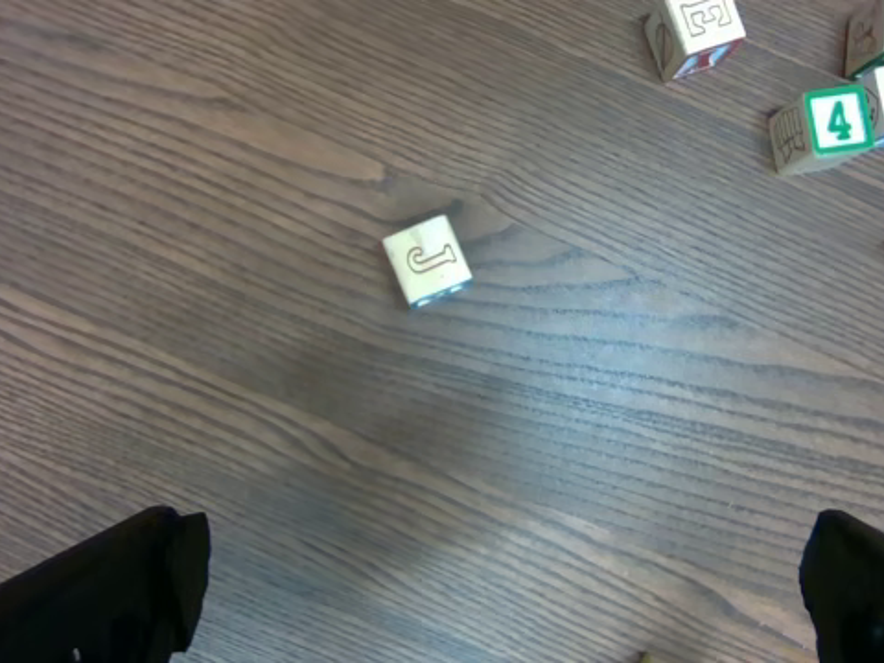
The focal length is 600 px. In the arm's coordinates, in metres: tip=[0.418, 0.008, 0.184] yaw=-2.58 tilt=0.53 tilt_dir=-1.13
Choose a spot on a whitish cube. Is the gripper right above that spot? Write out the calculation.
Whitish cube: at (883, 43)
Going straight down, the gripper lands at: (451, 430)
Offset right in the image ≈ 0.195 m
Offset up in the image ≈ 0.181 m
Image right, in the arm's axes = (cos(yaw), sin(yaw)) = (cos(-2.58), sin(-2.58)) = (-0.846, -0.533)
Image up, in the arm's axes = (-sin(yaw), cos(yaw)) = (0.533, -0.846)
Move = offset right * image right + offset up * image up = 0.195 * (-0.846, -0.533) + 0.181 * (0.533, -0.846) = (-0.068, -0.257) m
Goal = tip + move = (0.418, 0.008) + (-0.068, -0.257) = (0.350, -0.249) m
Length of the move = sqrt((-0.068)^2 + (-0.257)^2) = 0.266 m
Lined up (within 0.02 m)? 0.266 >= 0.02, so no
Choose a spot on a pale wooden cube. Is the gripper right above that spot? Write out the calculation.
Pale wooden cube: at (426, 255)
Going straight down, the gripper lands at: (451, 430)
Offset right in the image ≈ -0.013 m
Offset up in the image ≈ 0.078 m
Image right, in the arm's axes = (cos(yaw), sin(yaw)) = (cos(-2.58), sin(-2.58)) = (-0.846, -0.533)
Image up, in the arm's axes = (-sin(yaw), cos(yaw)) = (0.533, -0.846)
Move = offset right * image right + offset up * image up = -0.013 * (-0.846, -0.533) + 0.078 * (0.533, -0.846) = (0.053, -0.059) m
Goal = tip + move = (0.418, 0.008) + (0.053, -0.059) = (0.471, -0.051) m
Length of the move = sqrt(0.053^2 + (-0.059)^2) = 0.079 m
Lined up (within 0.02 m)? 0.079 >= 0.02, so no
